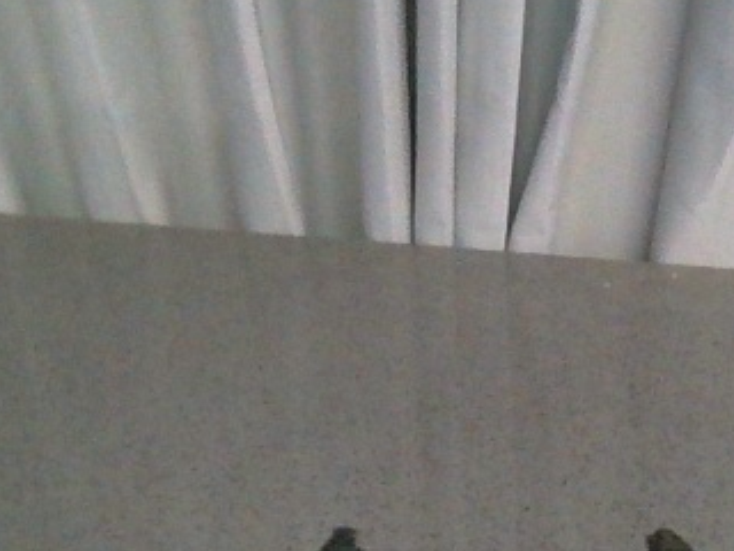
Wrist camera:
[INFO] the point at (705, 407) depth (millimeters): 492
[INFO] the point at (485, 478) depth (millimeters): 453
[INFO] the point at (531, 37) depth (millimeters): 594
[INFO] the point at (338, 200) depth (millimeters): 720
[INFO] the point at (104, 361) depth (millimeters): 577
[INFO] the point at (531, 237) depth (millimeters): 663
